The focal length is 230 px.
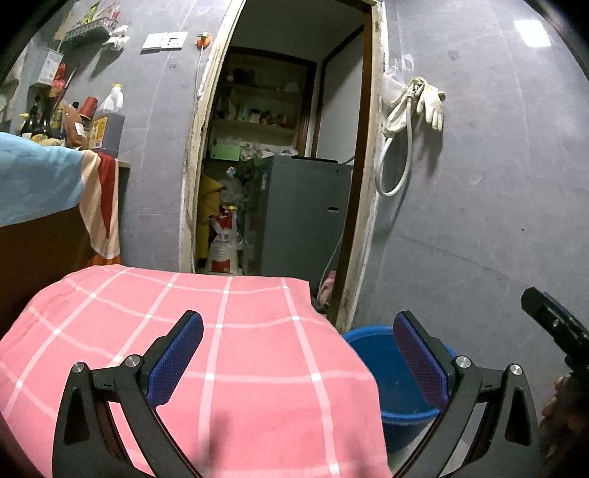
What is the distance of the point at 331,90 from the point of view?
5.094ft

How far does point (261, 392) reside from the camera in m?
0.178

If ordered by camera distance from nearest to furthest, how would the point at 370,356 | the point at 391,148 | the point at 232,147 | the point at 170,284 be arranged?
the point at 170,284
the point at 370,356
the point at 391,148
the point at 232,147

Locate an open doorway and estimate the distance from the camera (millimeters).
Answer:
(287,147), 1989 millimeters

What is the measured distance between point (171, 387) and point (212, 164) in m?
1.901

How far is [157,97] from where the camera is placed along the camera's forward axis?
53.7 cm

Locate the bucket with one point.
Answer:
(372, 368)

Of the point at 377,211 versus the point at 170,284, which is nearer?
the point at 170,284

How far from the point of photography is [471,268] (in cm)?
56.4

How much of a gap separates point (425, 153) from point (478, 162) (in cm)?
25.5

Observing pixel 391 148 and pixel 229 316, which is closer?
pixel 229 316

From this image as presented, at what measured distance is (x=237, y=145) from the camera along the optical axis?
1.819m

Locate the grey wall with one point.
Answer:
(479, 184)

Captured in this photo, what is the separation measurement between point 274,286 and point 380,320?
775mm

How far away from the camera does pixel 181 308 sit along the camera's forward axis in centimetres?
30.1

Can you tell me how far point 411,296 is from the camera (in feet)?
2.677

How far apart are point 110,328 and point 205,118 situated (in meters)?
0.713

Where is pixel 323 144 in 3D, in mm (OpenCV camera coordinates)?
(225, -849, 1705)

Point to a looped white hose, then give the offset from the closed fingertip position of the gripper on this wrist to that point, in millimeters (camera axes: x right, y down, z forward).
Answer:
(394, 162), offset (433, -411, 746)

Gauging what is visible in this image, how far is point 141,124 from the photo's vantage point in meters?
0.547

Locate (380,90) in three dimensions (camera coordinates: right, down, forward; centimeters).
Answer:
(38.1, -71.4, 78.7)

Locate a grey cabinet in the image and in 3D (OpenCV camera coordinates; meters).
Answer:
(306,217), at (0.057, -0.168, 1.238)
